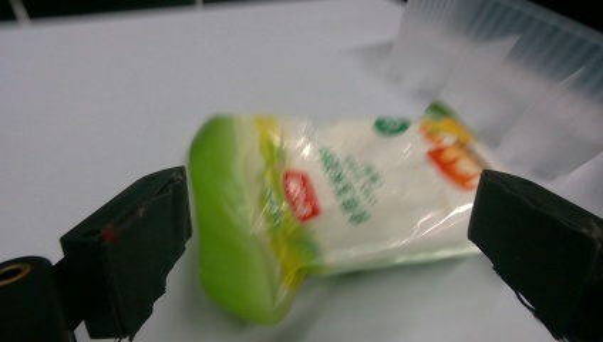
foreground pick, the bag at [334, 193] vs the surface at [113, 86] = bag at [334, 193]
